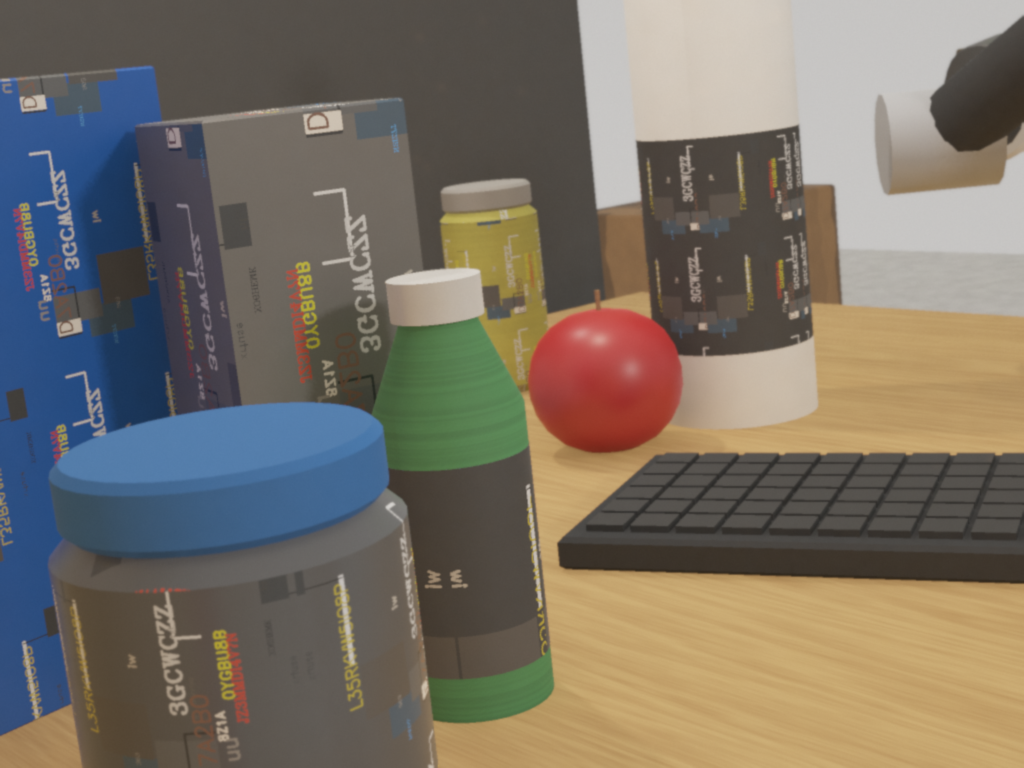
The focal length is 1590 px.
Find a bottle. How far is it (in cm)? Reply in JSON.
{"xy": [465, 500], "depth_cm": 49.0}
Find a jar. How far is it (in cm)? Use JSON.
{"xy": [504, 261], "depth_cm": 97.3}
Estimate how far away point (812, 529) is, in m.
0.614
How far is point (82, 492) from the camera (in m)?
0.304
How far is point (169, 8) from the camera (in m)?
1.111
